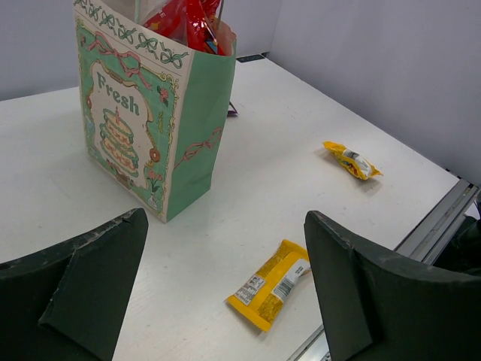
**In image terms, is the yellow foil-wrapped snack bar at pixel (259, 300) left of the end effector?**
No.

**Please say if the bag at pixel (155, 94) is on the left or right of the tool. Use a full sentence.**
Aligning the TCP with the bag at pixel (155, 94) requires a shift to the left.

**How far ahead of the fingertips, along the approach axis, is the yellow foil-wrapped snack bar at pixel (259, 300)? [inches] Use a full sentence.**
The approach-axis offset between the TCP and the yellow foil-wrapped snack bar at pixel (259, 300) is 1.8 in.

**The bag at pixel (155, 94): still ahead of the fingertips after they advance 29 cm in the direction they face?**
No.

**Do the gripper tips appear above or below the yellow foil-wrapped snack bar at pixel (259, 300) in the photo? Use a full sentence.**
The gripper tips appear above the yellow foil-wrapped snack bar at pixel (259, 300) in the photo.

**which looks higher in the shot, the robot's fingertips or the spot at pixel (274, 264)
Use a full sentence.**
The robot's fingertips are higher in the shot.

